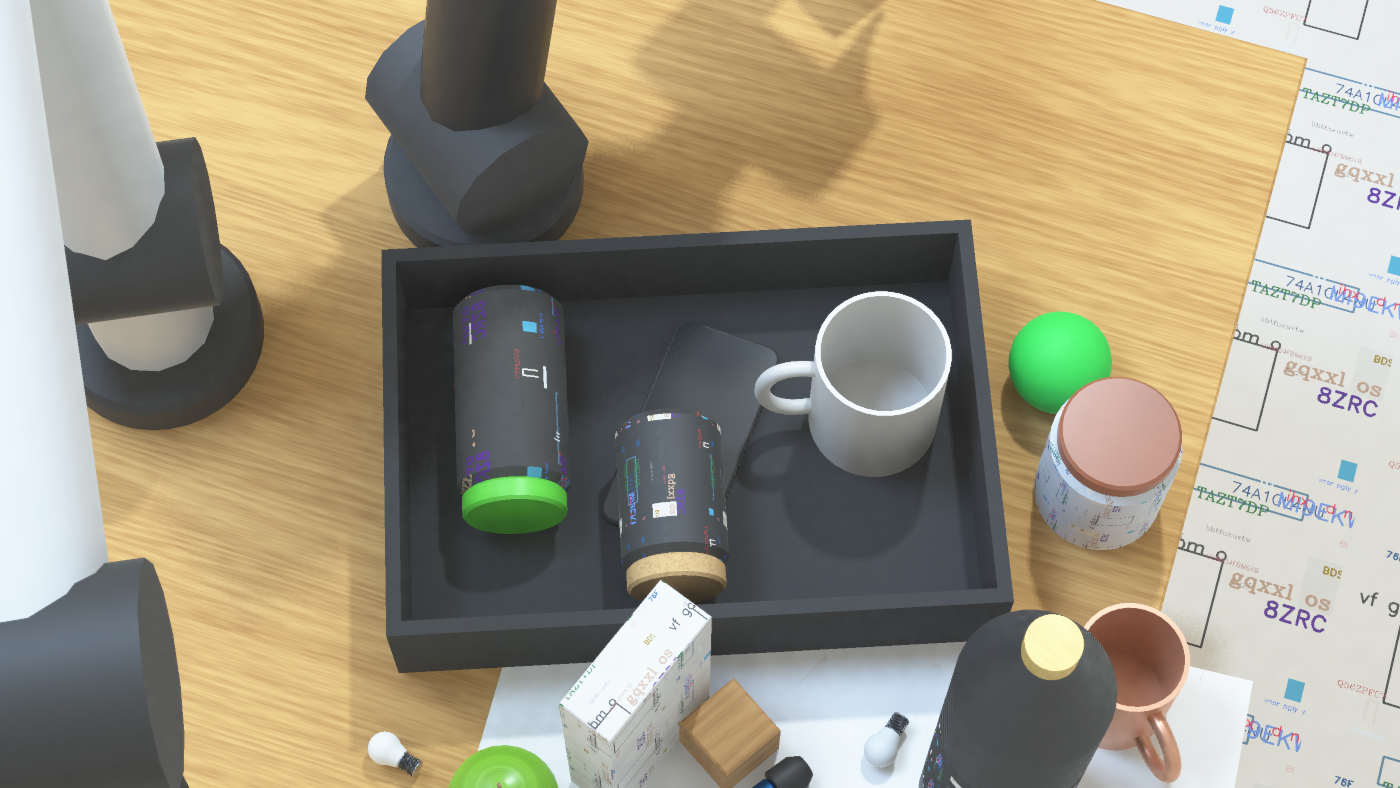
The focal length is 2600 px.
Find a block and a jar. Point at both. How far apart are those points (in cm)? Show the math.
Block: at (729, 735), depth ≈ 157.7 cm
Jar: at (511, 409), depth ≈ 162.8 cm
Difference across the image ≈ 23.9 cm
Depth difference = 162.8 - 157.7 = 5.1 cm
Total distance = √(difference across the image² + depth difference²) = √(23.9² + 5.1²) = 24.4 cm
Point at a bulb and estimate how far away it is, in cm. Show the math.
Pixel: (393, 753)
Edges: (372, 737), (414, 776)
Apparent span = √((414 - 372)² + (776 - 737)²) = 57 px
Physical span ≈ 3.5 cm
Distance = focal length × physical span / apparent span = 2600 × 3.5 / 57 = 159.6 cm
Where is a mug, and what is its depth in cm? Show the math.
Pixel: (1143, 681)
Edges: (1132, 603), (1152, 772)
Apparent span = √((1152 - 1132)² + (772 - 603)²) = 170 px
Physical span ≈ 10.6 cm
Distance = focal length × physical span / apparent span = 2600 × 10.6 / 170 = 162.1 cm
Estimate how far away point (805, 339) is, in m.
1.726
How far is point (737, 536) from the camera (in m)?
1.671
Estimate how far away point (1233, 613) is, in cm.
240.1
